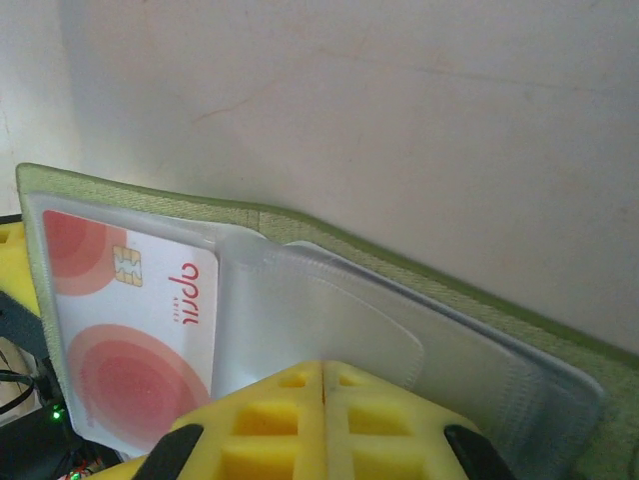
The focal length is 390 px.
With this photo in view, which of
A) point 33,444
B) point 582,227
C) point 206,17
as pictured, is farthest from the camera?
point 33,444

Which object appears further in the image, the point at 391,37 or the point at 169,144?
the point at 169,144

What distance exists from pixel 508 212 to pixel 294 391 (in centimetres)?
5.1

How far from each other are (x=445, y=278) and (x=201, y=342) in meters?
0.07

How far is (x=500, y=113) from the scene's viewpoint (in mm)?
63

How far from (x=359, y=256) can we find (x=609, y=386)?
0.161ft

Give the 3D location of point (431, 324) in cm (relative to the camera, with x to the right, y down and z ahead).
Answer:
(2.3, 1.7, 7.9)

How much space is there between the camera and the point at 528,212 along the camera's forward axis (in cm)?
6.3

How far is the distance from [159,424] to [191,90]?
109 mm

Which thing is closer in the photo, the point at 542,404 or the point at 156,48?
the point at 542,404

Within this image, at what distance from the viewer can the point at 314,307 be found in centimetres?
9.5

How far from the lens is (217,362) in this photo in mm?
111

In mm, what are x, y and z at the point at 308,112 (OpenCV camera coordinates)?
(-2, -29, 90)

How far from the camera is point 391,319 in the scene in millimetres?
85

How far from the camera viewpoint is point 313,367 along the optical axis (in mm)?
86

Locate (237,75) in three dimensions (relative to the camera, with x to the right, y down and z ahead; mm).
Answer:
(-21, -43, 103)

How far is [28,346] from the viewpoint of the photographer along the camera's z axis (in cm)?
16.8

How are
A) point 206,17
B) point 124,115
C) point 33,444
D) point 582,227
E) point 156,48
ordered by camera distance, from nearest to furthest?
1. point 582,227
2. point 206,17
3. point 156,48
4. point 124,115
5. point 33,444

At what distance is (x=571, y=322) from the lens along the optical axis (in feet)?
0.21

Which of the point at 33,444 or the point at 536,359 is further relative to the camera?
the point at 33,444

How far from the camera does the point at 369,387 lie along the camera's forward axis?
0.253 feet

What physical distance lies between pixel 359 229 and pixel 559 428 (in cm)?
5.2
